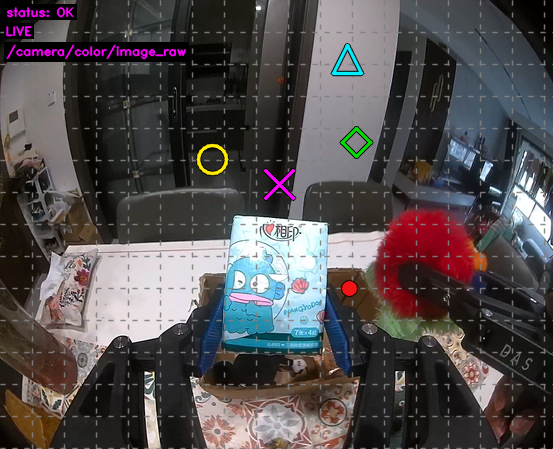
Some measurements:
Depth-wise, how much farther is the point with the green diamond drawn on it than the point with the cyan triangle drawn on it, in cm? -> 38.4 centimetres
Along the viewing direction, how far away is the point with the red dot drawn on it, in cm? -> 32.6 centimetres
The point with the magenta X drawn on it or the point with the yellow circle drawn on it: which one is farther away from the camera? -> the point with the yellow circle drawn on it
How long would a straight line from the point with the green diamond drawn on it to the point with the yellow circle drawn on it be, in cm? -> 227.3 centimetres
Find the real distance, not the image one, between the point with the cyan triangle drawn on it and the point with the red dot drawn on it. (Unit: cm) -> 129.7 centimetres
